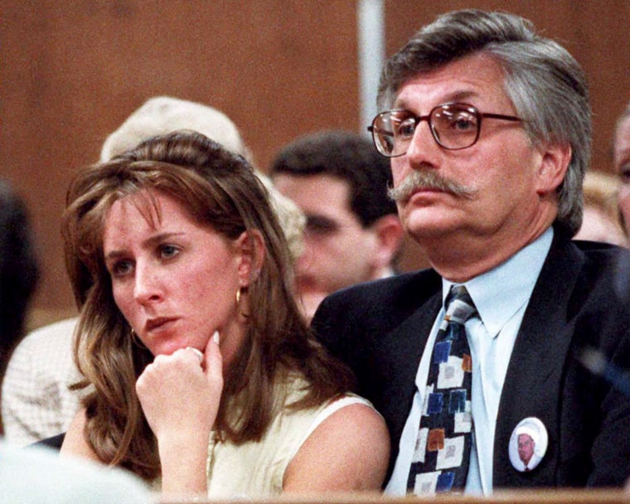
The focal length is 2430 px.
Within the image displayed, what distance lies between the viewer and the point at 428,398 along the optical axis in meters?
4.19

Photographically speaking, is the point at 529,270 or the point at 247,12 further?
the point at 247,12

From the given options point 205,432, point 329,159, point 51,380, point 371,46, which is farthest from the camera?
point 371,46

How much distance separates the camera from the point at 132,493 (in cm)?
188

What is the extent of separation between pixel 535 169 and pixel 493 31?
10.1 inches

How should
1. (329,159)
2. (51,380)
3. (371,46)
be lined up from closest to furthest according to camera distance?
(51,380) → (329,159) → (371,46)

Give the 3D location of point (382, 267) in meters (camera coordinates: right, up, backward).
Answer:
(0.20, -0.05, -7.27)

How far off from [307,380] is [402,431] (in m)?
0.23

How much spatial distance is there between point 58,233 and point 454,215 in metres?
5.27

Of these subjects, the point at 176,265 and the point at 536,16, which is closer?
the point at 176,265

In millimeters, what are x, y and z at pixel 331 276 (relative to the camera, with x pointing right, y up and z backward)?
(47, -71, -7051)

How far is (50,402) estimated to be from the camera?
17.5 feet

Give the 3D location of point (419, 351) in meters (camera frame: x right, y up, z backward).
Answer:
(0.19, -0.18, -4.39)

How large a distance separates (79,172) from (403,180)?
0.65 metres

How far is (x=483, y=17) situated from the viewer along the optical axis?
437 centimetres

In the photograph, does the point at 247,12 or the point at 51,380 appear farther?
the point at 247,12

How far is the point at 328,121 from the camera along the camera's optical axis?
9.27m

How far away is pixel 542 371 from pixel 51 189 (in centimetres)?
569

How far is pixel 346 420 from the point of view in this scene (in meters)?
4.18

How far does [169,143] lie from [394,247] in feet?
9.51

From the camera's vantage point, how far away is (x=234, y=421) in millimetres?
4328

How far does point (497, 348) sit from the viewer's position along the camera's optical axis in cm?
413

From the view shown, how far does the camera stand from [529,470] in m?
3.76
